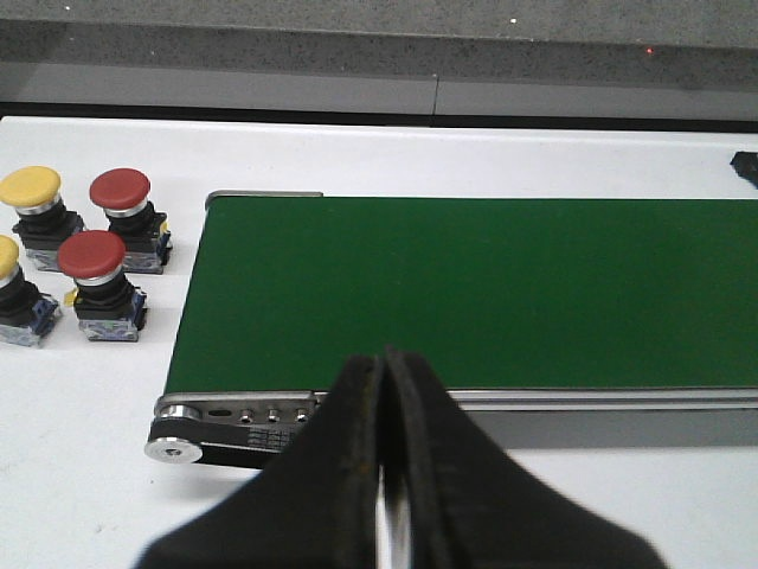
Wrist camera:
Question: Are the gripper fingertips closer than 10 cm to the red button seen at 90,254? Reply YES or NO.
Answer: NO.

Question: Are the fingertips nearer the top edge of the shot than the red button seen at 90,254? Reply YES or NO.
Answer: NO.

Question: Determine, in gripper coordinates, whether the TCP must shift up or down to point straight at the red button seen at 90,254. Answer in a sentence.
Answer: To aim directly at the red button seen at 90,254, the end effector must shift, in its own frame, down.

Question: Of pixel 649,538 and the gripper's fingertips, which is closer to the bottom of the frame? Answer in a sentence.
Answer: Pixel 649,538 is closer to the bottom edge than the gripper's fingertips.

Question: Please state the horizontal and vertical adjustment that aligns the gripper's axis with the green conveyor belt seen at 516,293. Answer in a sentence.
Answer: Move the gripper 8.7 cm right and 7.2 cm down.

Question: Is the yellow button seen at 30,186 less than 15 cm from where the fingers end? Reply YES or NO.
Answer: NO.

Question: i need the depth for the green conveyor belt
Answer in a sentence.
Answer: Its depth is about 35.6 cm.

